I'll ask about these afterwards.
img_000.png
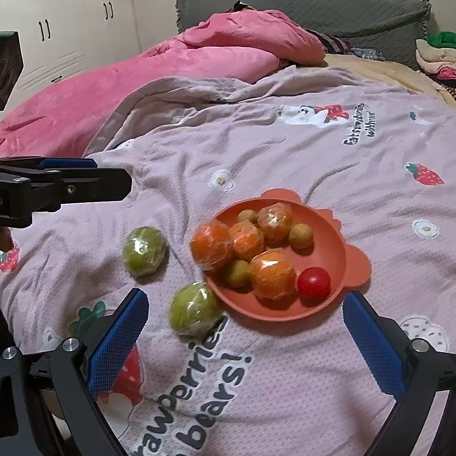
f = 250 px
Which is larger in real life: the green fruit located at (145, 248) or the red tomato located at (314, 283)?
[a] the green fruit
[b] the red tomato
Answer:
[a]
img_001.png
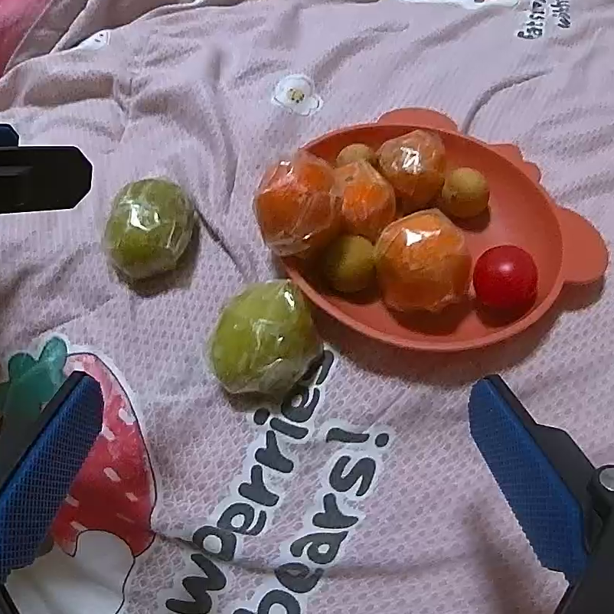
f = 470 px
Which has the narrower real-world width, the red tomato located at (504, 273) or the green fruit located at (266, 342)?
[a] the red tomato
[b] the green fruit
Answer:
[a]
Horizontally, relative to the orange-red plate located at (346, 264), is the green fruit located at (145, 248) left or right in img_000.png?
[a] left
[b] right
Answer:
[a]
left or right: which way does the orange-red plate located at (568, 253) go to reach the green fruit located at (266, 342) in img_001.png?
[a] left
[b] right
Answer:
[a]
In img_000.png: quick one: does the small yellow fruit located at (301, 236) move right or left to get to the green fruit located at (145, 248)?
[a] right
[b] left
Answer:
[b]
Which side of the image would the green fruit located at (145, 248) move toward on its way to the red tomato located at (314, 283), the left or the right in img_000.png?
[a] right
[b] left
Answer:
[a]
